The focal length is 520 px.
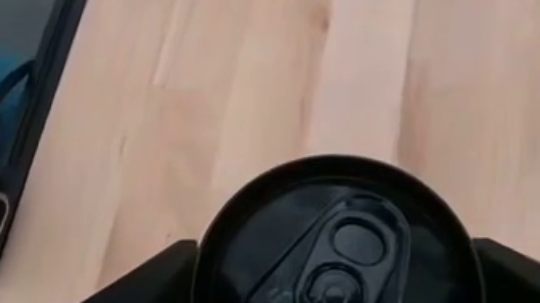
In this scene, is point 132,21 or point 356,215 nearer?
point 356,215

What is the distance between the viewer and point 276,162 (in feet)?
0.884

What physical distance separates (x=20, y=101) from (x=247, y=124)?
0.441ft

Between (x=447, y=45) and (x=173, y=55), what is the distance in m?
0.153

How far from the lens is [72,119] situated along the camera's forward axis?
0.299m

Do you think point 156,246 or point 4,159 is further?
point 4,159

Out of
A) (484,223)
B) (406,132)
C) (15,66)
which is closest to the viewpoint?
(484,223)

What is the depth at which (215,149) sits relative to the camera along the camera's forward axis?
27.8 centimetres

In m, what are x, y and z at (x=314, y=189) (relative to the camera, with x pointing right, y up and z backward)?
(0.009, -0.007, -0.101)

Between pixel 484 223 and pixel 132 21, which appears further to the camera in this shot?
pixel 132 21

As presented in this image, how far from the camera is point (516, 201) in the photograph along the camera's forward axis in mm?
243

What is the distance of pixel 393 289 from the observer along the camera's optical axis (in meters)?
0.092

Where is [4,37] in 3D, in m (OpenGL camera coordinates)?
(-0.670, 0.286, -1.340)

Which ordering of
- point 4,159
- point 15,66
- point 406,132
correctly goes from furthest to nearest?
point 15,66 > point 4,159 > point 406,132

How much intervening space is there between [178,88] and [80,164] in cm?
6.7

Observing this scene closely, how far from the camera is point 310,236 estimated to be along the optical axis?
0.097 m

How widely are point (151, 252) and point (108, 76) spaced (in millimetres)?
108

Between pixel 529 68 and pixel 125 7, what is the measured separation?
0.233 meters

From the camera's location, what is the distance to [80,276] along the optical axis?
266 millimetres

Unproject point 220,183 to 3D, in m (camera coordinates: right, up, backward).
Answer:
(-0.026, -0.017, -0.271)

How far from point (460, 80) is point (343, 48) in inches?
2.55

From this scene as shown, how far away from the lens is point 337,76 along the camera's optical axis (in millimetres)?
281

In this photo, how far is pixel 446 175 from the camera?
0.831 feet
